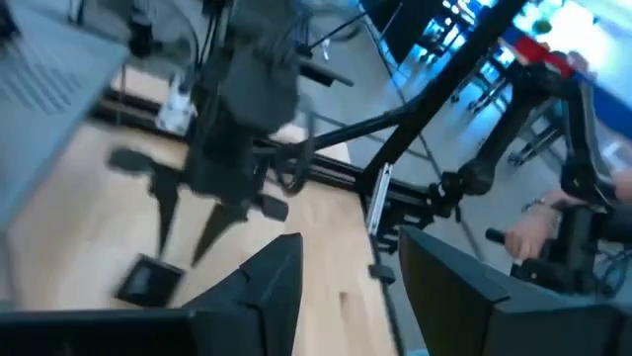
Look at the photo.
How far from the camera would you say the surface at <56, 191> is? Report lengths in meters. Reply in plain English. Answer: In this image, the depth of the surface at <56, 191> is roughly 0.434 meters.
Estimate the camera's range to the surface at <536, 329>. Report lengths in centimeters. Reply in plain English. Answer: The surface at <536, 329> sits 4.7 centimeters from the camera.
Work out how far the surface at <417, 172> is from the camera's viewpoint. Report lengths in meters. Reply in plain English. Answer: The estimated depth of the surface at <417, 172> from the camera is 2.615 meters.
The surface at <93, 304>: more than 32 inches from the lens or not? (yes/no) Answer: no
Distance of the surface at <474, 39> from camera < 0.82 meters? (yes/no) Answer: yes
